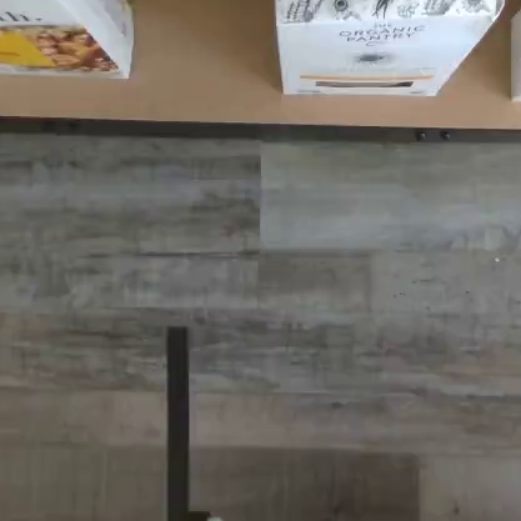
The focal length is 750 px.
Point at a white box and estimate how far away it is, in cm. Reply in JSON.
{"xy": [386, 3], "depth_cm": 40.9}
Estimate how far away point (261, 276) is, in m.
0.661
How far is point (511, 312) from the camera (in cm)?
64.8
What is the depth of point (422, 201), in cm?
65.8
